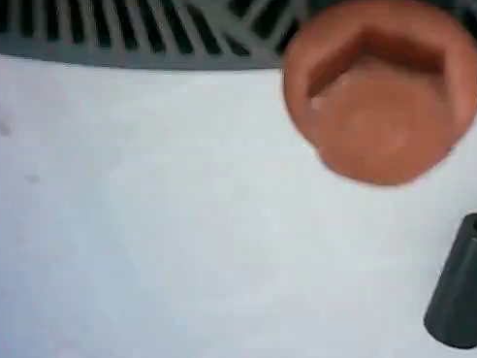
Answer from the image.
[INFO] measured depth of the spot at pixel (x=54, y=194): 21.9cm
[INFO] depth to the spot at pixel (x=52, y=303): 20.3cm
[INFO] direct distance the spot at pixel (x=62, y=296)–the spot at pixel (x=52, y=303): 0.5cm
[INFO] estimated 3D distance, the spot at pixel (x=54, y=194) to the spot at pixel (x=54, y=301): 5.0cm
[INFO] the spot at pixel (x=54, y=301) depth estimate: 20.3cm
